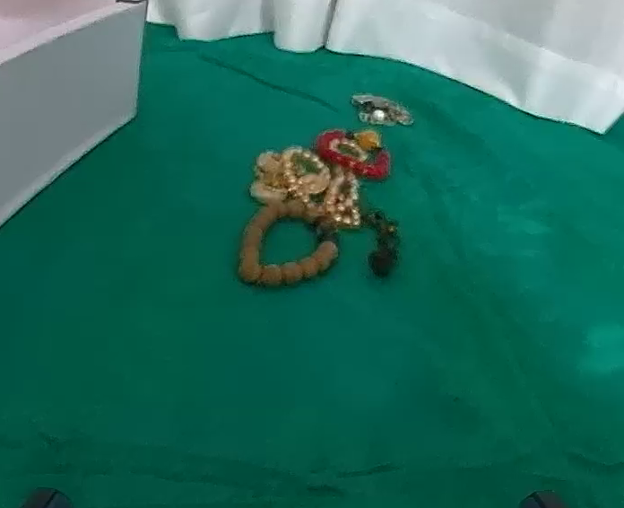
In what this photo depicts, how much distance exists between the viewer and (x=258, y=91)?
51.6cm

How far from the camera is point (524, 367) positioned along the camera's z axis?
288mm

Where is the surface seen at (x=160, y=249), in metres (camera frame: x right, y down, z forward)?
(-0.085, -0.004, 0.303)

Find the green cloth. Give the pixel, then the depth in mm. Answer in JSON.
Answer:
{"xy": [388, 420], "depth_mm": 239}

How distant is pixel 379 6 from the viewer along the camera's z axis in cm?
64.0

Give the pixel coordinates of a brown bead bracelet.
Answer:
(282, 254)

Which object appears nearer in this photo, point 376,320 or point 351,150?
point 376,320

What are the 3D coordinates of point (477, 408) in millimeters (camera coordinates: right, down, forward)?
(82, 74, 256)

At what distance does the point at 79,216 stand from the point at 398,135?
302 millimetres

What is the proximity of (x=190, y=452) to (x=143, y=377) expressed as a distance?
4.4cm

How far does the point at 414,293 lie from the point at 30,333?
0.210 meters

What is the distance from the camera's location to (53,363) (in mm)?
224

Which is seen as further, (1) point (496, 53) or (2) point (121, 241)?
(1) point (496, 53)

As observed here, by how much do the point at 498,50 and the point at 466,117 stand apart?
6.33 inches

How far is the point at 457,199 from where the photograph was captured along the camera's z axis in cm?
42.5

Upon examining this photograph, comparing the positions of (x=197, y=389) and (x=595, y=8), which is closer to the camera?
(x=197, y=389)

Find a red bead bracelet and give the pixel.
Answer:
(352, 152)

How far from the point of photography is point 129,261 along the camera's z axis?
29.0 centimetres

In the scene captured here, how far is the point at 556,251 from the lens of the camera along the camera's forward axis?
404mm

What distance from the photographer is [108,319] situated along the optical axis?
0.253m
